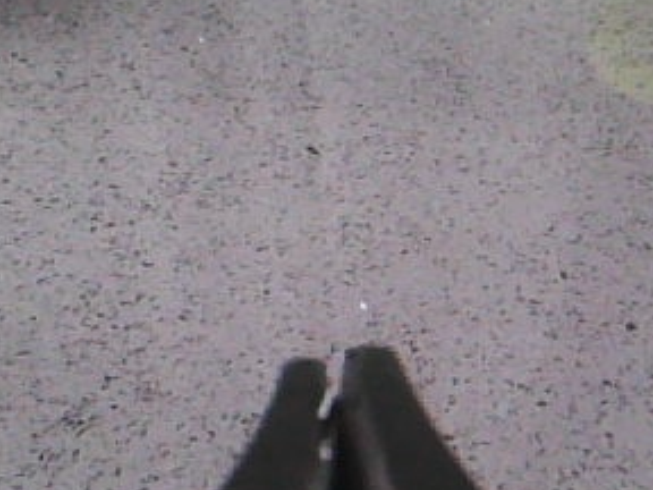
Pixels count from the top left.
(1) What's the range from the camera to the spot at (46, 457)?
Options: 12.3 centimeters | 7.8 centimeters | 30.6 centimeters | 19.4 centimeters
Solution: 30.6 centimeters
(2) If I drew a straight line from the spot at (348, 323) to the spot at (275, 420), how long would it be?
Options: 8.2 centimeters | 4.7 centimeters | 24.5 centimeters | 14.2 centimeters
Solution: 24.5 centimeters
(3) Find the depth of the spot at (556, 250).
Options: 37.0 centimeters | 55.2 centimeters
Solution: 37.0 centimeters
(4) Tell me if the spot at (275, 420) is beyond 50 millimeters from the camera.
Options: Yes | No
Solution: Yes
